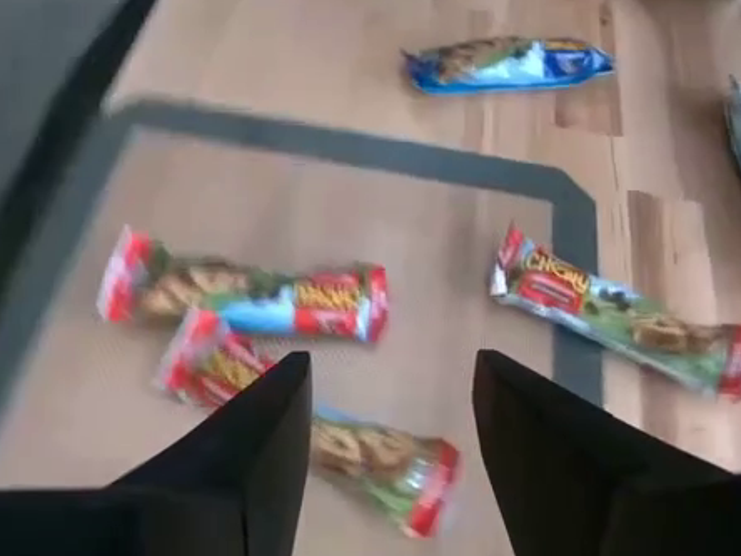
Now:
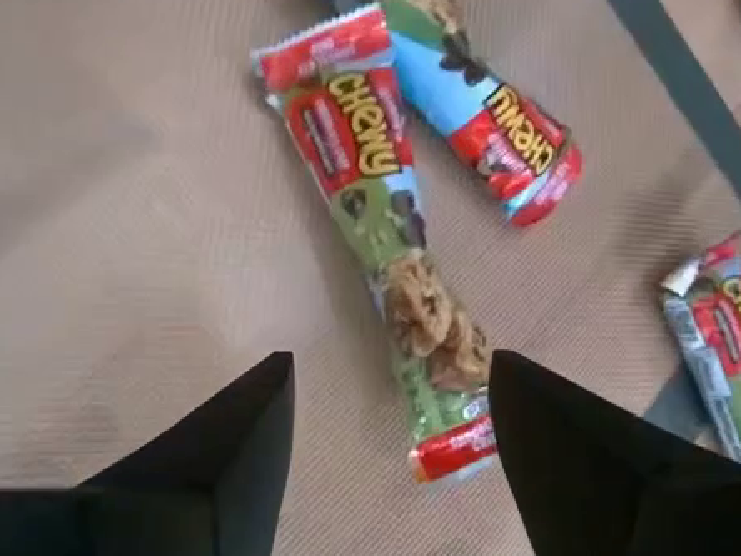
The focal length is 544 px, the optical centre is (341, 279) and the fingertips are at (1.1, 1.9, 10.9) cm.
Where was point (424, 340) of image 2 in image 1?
[352, 465]
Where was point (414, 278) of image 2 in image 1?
[319, 436]
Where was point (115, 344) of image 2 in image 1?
out of view
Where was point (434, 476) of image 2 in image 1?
[432, 532]
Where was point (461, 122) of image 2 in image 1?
[291, 321]
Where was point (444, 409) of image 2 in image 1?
[401, 493]
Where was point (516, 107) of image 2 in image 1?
[312, 288]
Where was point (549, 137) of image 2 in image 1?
[347, 284]
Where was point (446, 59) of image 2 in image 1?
[253, 300]
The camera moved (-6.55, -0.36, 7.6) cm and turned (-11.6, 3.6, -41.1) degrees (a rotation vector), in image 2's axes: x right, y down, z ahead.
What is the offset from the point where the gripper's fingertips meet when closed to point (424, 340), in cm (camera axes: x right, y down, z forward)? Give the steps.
In image 1: (352, 465)
Lens distortion: small
Corrected for the turn = (352, 465) rotated by (11.6, -3.6, 41.1) degrees = (237, 310)
Shift in x = 237 − 424 = -187 px
Pixels from centre = 237 − 341 = -104 px
Depth = (focal length × move right − pixels from centre × move ahead) / shift = (544 × (-6.55) − (-104) × 7.6) / (-187) = (-3563.2 − (-790.4)) / (-187) = -2772.8 / (-187) = 14.8 cm
Right of the camera = (x − centre x) × depth / focal length = (424 − 341) × 14.8 / 544 = 2.3 cm
Down from the camera = (y − centre y) × depth / focal length = (340 − 279) × 14.8 / 544 = 1.7 cm
Offset = (right, down, depth) − fingertips = (2.3, 1.7, 14.8) − (1.1, 1.9, 10.9) = (1.2, -0.2, 3.9) cm
Is that point where the fingertips would close? no
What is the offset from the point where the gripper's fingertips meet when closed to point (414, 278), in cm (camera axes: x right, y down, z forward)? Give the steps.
In image 1: (319, 436)
Lens distortion: small
Corrected for the turn = (319, 436) rotated by (11.6, -3.6, 41.1) degrees = (230, 269)
Shift in x = 230 − 414 = -184 px
Pixels from centre = 230 − 341 = -111 px
Depth = (focal length × move right − pixels from centre × move ahead) / shift = (544 × (-6.55) − (-111) × 7.6) / (-184) = (-3563.2 − (-843.6)) / (-184) = -2719.6 / (-184) = 14.8 cm
Right of the camera = (x − centre x) × depth / focal length = (414 − 341) × 14.8 / 544 = 2.0 cm
Down from the camera = (y − centre y) × depth / focal length = (278 − 279) × 14.8 / 544 = 0.0 cm
Offset = (right, down, depth) − fingertips = (2.0, 0.0, 14.8) − (1.1, 1.9, 10.9) = (0.9, -1.9, 3.9) cm
Is that point where the fingertips would close? no
